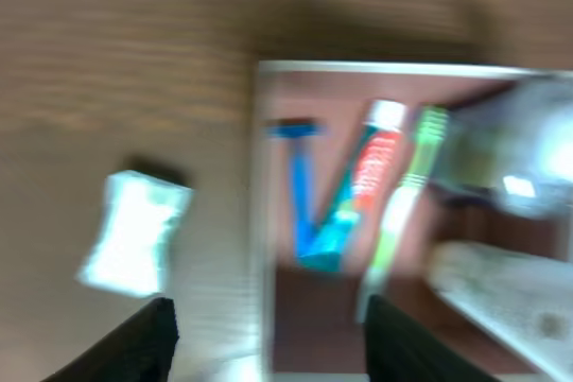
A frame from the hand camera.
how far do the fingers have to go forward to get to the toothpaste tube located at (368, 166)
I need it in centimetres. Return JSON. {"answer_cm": 19.2}
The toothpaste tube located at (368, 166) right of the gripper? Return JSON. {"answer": true}
